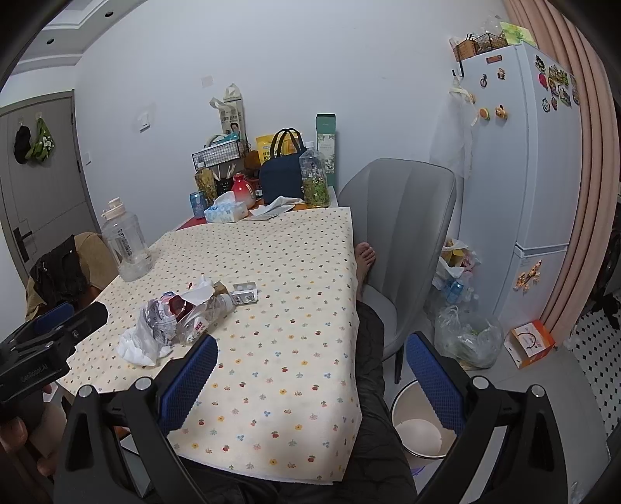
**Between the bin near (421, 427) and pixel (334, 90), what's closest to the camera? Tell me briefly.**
The bin near (421, 427) sits closer.

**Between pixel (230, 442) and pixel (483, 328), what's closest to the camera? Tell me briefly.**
Pixel (230, 442) sits closer.

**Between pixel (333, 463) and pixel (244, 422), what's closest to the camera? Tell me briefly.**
Pixel (333, 463) sits closer.

